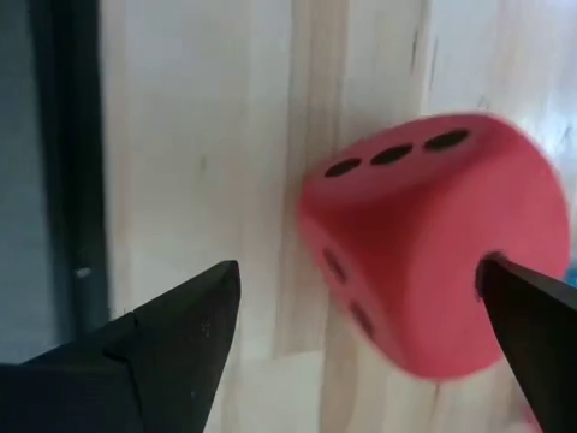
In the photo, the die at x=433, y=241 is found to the right of the gripper.
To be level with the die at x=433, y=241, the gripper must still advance 1.2 cm.
